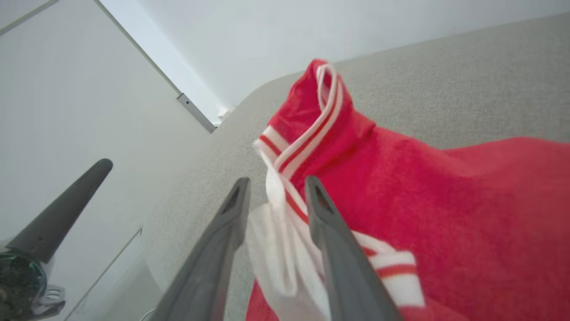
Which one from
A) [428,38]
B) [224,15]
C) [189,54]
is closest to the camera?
[428,38]

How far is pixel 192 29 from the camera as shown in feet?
2.774

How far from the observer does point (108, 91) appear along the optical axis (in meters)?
0.816

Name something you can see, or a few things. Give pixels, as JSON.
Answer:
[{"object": "white-and-red striped band", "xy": [311, 129]}]

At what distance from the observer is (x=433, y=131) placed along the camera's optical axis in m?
0.197

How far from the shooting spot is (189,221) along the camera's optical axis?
0.301 m

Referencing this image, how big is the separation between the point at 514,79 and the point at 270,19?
1.940 ft

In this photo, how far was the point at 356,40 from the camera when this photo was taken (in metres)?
0.526

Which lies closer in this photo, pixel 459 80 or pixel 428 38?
pixel 459 80

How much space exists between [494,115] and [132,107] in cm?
106.6

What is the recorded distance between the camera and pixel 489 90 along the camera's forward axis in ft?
0.657

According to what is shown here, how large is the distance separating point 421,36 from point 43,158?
1.118 meters

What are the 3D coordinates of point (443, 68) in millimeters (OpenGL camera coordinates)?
(192, 108, -256)

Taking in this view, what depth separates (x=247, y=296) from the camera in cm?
18.7

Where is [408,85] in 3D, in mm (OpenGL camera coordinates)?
(152, 90, -265)

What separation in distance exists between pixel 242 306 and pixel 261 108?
34.9cm

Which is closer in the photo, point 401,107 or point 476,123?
point 476,123

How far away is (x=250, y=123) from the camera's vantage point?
41.3 cm
